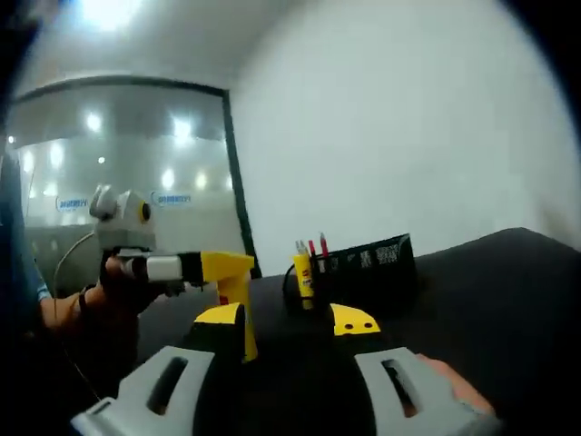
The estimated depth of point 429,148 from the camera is 17in.
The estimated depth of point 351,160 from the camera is 25in.
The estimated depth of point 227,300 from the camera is 7in.
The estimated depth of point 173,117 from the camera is 40in.
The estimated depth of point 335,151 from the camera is 27in.
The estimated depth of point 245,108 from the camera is 45in.
